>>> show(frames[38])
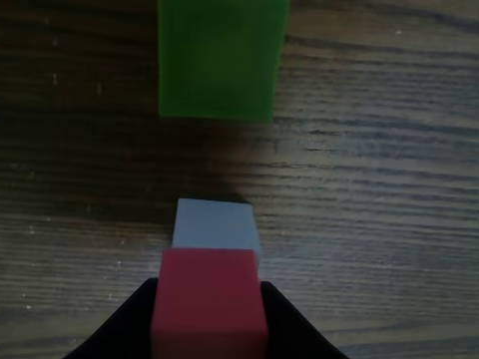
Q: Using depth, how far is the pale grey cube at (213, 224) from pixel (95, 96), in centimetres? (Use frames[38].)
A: Straight line: 5.3 cm.
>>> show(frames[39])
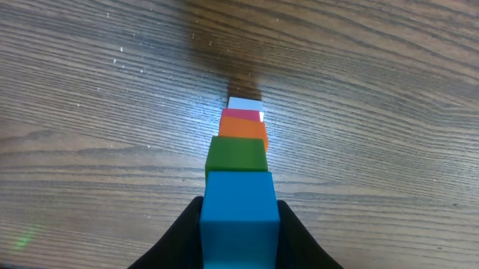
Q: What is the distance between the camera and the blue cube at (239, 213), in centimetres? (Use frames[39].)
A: I'd estimate 7.9 cm.
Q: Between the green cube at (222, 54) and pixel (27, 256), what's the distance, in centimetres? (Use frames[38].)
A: They're about 10.8 cm apart.
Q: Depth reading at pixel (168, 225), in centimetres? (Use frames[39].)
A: Roughly 25.2 cm from the viewpoint.
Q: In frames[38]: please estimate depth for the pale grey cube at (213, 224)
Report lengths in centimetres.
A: Roughly 10.2 cm from the viewpoint.
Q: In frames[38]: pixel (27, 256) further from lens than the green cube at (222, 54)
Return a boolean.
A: True
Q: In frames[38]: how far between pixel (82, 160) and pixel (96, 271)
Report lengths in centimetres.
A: Looks like 4.8 cm.
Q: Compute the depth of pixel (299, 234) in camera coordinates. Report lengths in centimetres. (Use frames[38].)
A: Its depth is about 12.4 cm.
